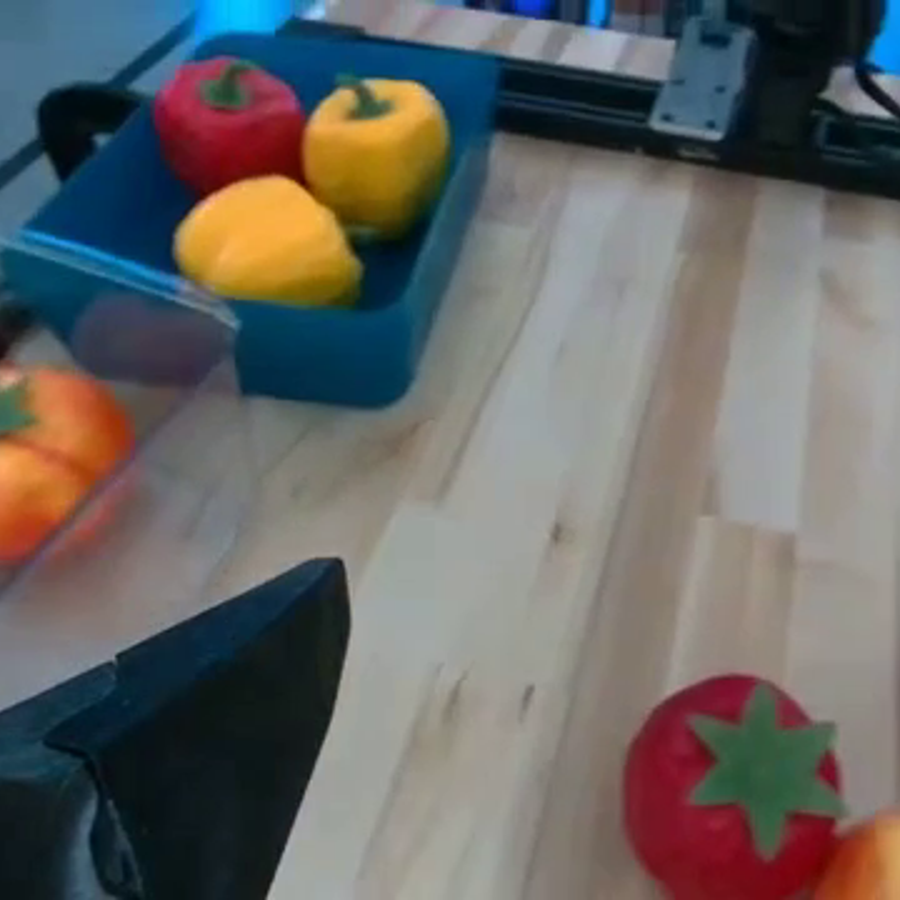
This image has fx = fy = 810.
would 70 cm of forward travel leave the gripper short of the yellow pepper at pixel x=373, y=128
No
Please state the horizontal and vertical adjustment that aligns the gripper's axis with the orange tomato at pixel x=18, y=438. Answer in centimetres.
21 left; 4 down
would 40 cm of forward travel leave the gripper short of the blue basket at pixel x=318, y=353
No
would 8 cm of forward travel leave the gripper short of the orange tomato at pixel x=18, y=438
Yes
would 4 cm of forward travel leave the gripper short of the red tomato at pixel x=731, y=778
Yes
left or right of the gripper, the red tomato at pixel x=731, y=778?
right
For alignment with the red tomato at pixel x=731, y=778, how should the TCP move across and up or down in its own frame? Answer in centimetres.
4 right; 11 down
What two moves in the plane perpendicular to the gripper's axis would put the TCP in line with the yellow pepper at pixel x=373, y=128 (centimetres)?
11 left; 7 up
